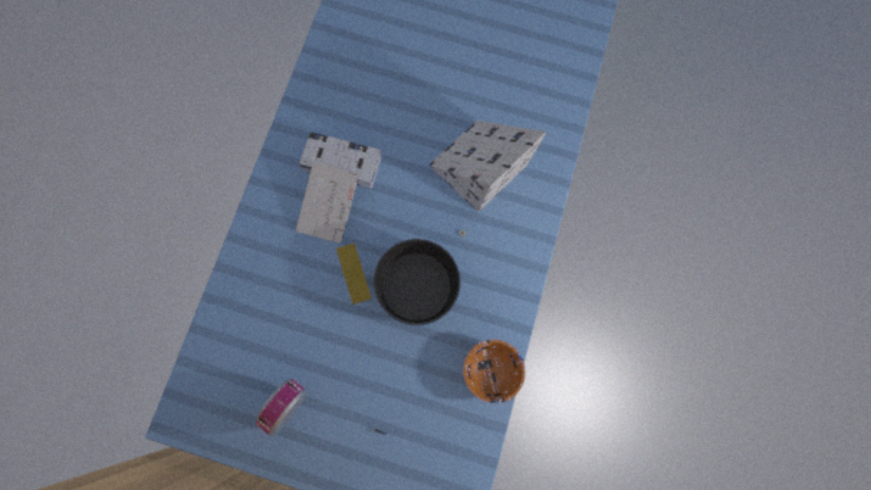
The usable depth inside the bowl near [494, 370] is 3.2 centimetres.
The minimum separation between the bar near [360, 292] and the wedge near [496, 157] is 19.2 centimetres.
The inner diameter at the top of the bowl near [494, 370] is 8.9 centimetres.
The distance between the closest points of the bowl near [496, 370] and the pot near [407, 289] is 6.8 centimetres.
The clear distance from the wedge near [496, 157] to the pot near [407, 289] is 10.2 centimetres.
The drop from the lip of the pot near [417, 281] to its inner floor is 5.3 centimetres.
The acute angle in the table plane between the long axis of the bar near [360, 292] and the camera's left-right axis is 72°.
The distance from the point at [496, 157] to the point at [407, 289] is 26.2 centimetres.
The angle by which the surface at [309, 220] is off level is 17°.
